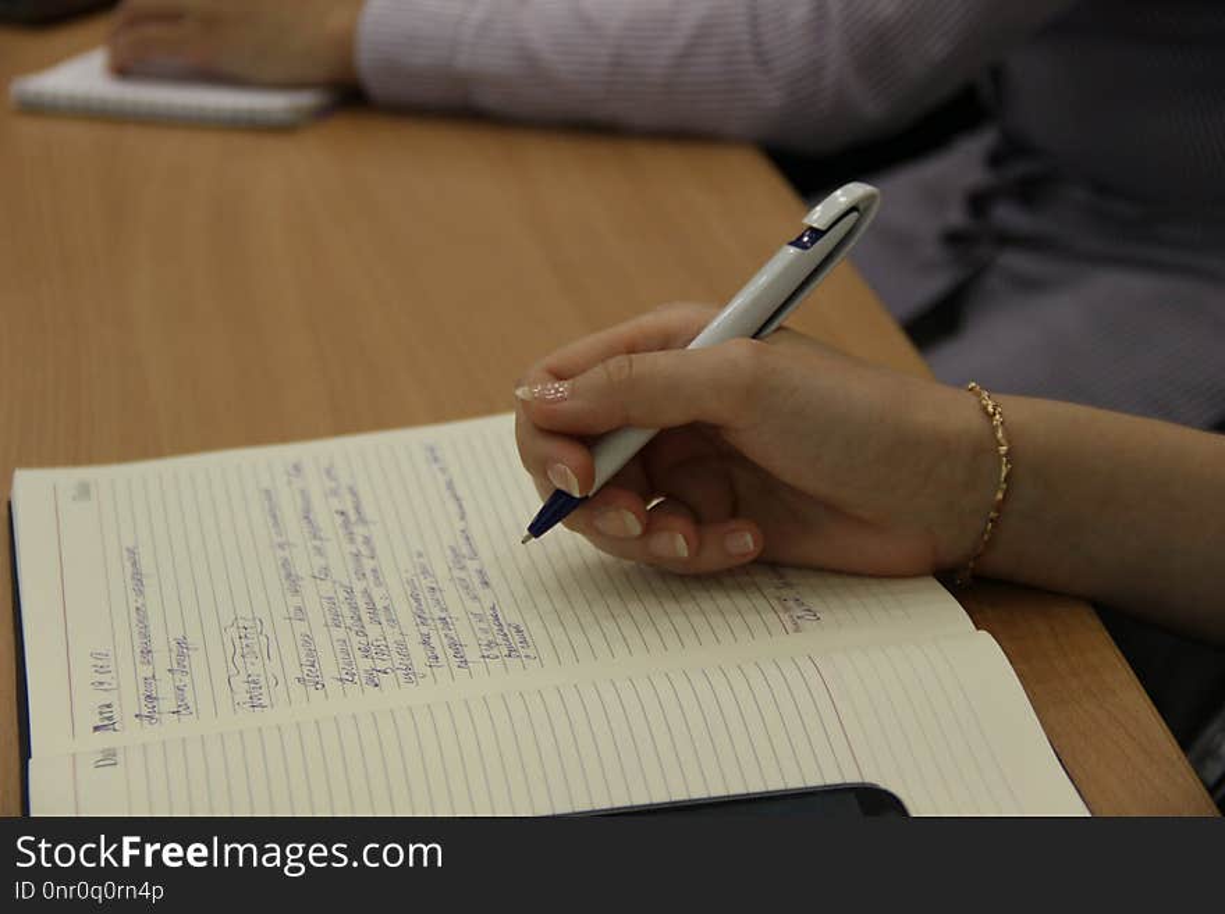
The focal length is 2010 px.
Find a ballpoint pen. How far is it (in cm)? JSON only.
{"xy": [742, 322], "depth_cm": 46.7}
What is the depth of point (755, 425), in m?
0.457
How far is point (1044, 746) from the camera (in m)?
0.423
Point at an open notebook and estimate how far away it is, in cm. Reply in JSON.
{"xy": [464, 650], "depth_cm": 44.3}
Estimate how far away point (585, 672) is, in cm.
43.7
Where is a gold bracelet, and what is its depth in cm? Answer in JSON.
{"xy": [1002, 477], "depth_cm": 47.7}
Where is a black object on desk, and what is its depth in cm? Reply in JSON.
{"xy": [781, 806], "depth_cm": 41.1}
